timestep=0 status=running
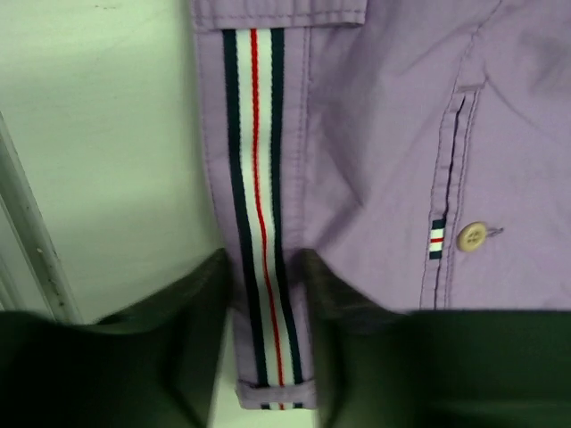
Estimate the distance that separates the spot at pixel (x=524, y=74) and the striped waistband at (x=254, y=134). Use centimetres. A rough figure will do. 10
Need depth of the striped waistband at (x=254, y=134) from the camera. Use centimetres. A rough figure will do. 12
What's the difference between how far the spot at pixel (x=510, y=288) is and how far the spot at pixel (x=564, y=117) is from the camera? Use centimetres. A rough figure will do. 3
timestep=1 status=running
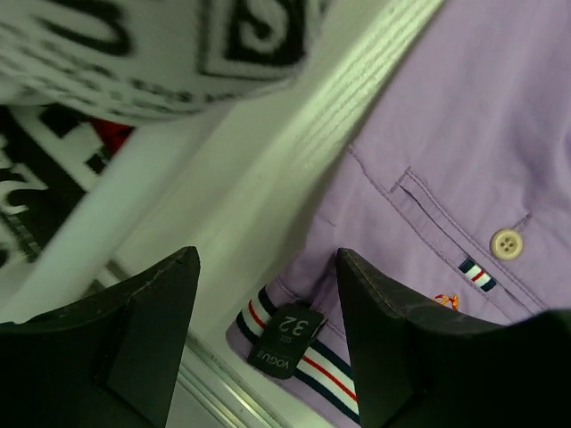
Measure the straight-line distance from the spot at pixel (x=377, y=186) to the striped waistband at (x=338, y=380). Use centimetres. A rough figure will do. 9
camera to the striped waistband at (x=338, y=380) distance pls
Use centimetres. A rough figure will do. 16
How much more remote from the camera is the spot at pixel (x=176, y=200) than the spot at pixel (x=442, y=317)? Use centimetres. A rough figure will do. 12
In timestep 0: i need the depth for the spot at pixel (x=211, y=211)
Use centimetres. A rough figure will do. 13
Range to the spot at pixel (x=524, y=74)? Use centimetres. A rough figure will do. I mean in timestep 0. 13
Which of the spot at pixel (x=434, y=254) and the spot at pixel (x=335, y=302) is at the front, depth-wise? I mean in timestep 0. spot at pixel (x=335, y=302)
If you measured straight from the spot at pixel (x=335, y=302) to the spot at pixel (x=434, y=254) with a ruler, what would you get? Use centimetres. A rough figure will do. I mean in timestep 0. 9
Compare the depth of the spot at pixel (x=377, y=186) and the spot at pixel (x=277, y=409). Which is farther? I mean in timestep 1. spot at pixel (x=277, y=409)
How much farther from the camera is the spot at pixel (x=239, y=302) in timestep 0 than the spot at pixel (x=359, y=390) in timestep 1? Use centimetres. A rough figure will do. 4
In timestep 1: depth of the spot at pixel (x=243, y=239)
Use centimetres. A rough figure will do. 19
